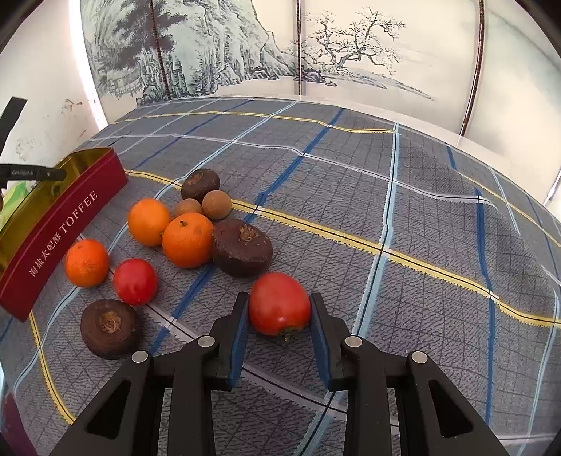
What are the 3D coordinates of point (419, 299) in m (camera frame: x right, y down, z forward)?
(0.092, 0.046, 0.123)

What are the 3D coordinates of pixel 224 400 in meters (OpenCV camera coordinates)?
(-0.029, 0.088, 0.087)

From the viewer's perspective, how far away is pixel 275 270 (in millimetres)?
144

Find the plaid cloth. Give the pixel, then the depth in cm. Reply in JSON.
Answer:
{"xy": [386, 197], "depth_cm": 19.5}

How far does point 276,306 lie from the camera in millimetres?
100

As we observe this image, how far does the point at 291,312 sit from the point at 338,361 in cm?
3.5

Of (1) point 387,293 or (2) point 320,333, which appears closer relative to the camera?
(2) point 320,333

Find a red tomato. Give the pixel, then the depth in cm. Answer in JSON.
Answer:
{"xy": [279, 303], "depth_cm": 10.0}

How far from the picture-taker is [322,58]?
482 mm

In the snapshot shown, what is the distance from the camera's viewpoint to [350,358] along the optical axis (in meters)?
0.068

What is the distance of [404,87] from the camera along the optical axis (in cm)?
44.4

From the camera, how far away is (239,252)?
0.407 feet

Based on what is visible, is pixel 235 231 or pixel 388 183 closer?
pixel 235 231

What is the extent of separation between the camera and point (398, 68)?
415 millimetres

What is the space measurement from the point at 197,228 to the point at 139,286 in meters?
0.052

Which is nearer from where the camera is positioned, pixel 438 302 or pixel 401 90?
pixel 438 302

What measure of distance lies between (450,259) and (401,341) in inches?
3.43

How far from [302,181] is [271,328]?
0.483ft

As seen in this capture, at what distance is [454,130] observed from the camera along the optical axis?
447 mm
